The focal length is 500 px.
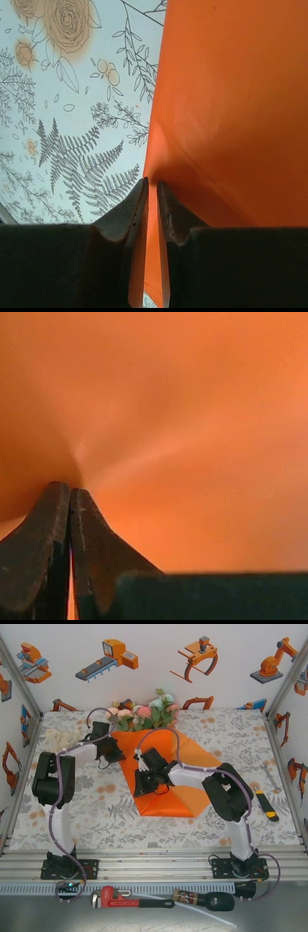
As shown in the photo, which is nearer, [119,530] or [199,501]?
[119,530]

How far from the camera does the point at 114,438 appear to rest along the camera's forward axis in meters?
0.16

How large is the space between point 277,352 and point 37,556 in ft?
0.43

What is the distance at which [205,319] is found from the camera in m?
0.16

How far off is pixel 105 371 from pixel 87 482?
0.118 ft

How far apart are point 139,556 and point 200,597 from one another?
2.35 inches

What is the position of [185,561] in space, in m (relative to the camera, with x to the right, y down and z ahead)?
(0.012, 0.039, 0.213)

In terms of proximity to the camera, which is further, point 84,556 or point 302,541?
point 302,541

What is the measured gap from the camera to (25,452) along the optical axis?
0.14 meters

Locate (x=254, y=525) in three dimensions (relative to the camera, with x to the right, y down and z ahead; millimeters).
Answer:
(44, 26, 240)

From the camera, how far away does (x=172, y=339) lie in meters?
0.15

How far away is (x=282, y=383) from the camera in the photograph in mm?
199

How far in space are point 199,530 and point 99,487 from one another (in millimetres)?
63

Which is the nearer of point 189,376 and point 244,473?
point 189,376

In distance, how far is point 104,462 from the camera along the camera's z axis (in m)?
0.16

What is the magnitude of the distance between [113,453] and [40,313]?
0.173 ft

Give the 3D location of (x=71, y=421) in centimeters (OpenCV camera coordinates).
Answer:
(-2.4, -1.3, 14.1)

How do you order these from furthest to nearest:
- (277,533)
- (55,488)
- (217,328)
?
(277,533)
(217,328)
(55,488)

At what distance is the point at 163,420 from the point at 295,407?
7.1cm

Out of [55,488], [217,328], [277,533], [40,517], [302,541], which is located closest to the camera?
[40,517]

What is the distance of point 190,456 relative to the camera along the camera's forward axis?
185 mm

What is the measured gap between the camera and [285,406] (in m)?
0.21

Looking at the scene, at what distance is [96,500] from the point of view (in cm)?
16.3
